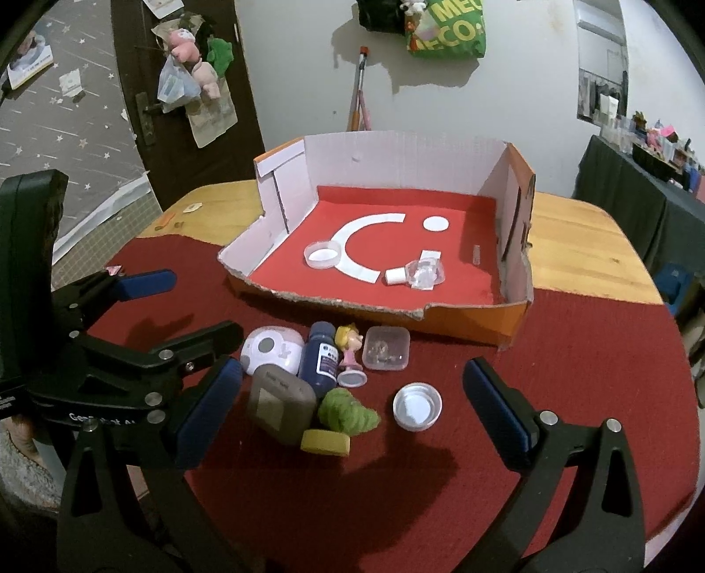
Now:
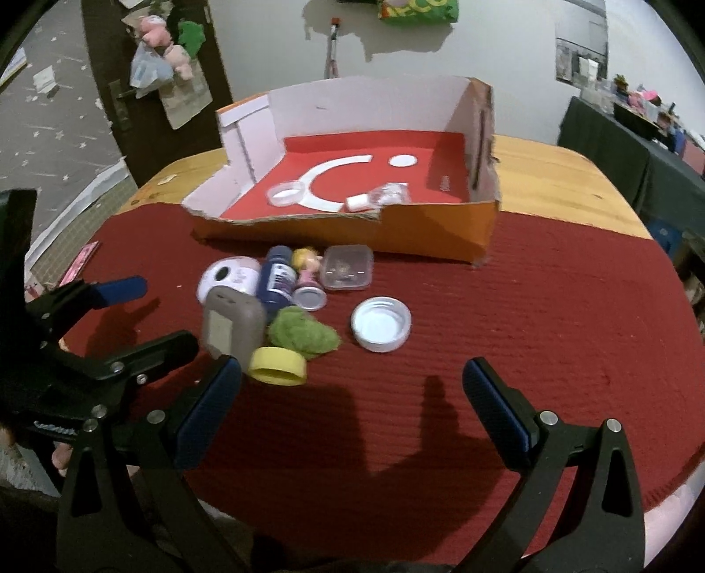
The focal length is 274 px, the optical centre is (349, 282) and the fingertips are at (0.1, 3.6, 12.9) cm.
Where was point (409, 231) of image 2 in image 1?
[446, 322]
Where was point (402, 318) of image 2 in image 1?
[434, 402]
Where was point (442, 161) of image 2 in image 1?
[474, 227]
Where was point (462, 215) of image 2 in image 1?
[497, 314]
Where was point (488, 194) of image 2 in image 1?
[520, 286]
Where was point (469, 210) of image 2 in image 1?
[504, 311]
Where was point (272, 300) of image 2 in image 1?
[319, 382]
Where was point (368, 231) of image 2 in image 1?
[408, 320]
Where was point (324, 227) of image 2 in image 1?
[369, 315]
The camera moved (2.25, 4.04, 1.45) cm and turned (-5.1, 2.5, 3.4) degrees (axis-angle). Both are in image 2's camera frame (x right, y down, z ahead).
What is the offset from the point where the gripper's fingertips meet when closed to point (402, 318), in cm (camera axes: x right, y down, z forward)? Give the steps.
In image 1: (434, 402)
Lens distortion: too large to triangulate
Depth by eye ~ 15.3 cm
Right of the camera = (x - centre x) * depth / focal length = (402 - 349) * 15.3 / 274 = 3.0 cm
Down from the camera = (y - centre y) * depth / focal length = (318 - 282) * 15.3 / 274 = 2.0 cm
Offset = (right, down, depth) - fingertips = (3.0, 2.0, 15.3) - (0.1, 3.6, 12.9) = (2.9, -1.6, 2.4) cm
Between the fingers? no
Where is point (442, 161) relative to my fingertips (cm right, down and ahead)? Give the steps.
In image 1: (474, 227)
Lens distortion: too large to triangulate
Depth by eye ~ 28.7 cm
Right of the camera ~ 11.0 cm
Down from the camera ~ -14.3 cm
Offset = (right, down, depth) - fingertips = (11.0, -14.3, 28.7) - (0.1, 3.6, 12.9) = (10.9, -17.9, 15.8) cm
Between the fingers? no
